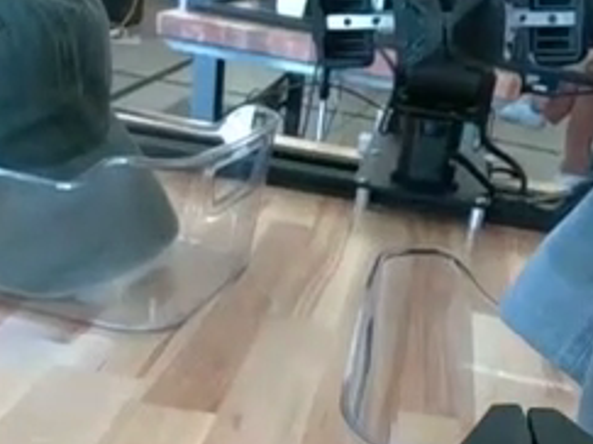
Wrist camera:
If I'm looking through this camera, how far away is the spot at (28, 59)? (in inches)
20.1 in
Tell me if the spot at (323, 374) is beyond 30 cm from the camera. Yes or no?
Yes
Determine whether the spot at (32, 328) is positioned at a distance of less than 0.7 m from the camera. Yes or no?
Yes
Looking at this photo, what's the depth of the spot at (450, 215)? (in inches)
25.5 in
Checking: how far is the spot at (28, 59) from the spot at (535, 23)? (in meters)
0.328 m
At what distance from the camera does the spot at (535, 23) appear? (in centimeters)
56.0 cm
